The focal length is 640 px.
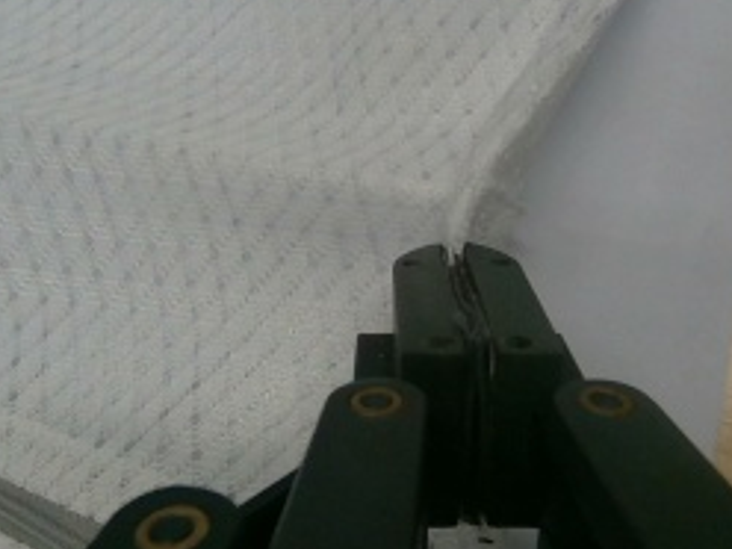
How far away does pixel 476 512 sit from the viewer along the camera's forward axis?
0.079 meters

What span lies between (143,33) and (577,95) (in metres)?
0.107

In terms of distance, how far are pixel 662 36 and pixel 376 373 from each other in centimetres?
10.6

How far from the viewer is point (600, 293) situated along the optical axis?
0.391 feet

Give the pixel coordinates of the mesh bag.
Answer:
(143, 131)

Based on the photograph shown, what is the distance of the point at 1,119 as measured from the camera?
0.156 meters

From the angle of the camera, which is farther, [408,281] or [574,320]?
[574,320]

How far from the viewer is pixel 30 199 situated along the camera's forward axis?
146mm

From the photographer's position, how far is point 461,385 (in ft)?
0.254

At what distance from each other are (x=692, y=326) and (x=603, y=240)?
0.099 ft

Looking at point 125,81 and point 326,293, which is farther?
point 125,81

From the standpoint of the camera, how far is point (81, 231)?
0.463ft

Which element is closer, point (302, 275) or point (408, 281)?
point (408, 281)

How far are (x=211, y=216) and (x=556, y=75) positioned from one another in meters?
0.076

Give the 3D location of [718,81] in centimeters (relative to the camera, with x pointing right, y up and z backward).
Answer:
(8.1, 4.4, -14.2)

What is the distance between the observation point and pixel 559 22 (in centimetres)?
13.4

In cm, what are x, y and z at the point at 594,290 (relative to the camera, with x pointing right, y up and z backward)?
(4.3, -0.3, -11.9)

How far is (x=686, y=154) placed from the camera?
0.453 feet
